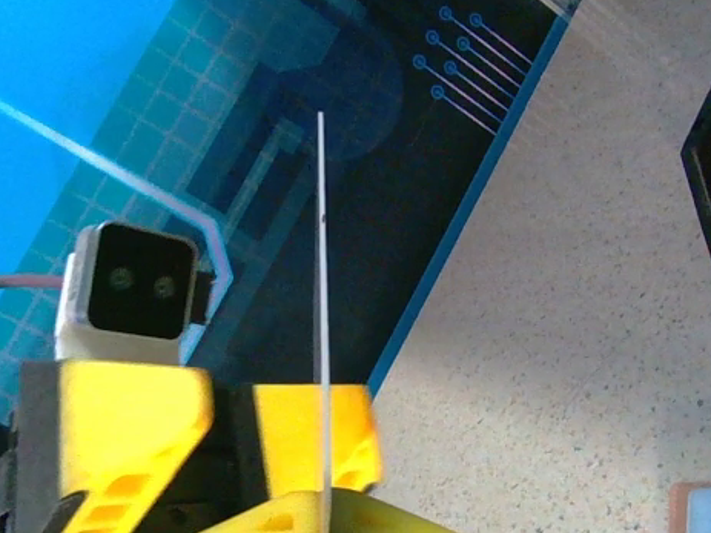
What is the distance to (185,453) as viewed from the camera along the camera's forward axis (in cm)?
13.9

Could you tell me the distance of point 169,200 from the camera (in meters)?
0.677

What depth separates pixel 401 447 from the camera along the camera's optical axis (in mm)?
568

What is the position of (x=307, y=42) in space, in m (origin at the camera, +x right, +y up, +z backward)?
(-0.058, 0.269, -0.734)

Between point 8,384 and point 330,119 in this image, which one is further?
point 330,119

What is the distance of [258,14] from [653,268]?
0.525 meters

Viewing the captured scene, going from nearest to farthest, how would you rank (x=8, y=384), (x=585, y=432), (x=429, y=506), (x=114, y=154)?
(x=585, y=432), (x=429, y=506), (x=8, y=384), (x=114, y=154)

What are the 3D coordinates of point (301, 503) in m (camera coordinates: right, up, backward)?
(-0.008, -0.033, -0.082)

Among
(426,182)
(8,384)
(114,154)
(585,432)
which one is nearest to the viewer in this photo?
(585,432)

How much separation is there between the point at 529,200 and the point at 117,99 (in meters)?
0.455

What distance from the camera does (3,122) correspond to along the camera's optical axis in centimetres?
61.9

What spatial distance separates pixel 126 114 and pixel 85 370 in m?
0.584

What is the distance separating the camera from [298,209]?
2.387ft

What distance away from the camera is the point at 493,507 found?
41.9cm

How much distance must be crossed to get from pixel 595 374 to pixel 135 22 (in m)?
0.591

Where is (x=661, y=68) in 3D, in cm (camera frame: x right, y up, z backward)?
(26.4, 17.1, -54.5)

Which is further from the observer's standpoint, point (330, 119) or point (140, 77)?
point (330, 119)

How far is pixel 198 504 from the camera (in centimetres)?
20.6

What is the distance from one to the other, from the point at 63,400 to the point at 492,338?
44.4 cm

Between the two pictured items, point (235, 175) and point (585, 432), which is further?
point (235, 175)

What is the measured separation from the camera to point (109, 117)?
65.5 centimetres

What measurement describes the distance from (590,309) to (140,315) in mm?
339

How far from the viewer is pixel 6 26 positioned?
622mm
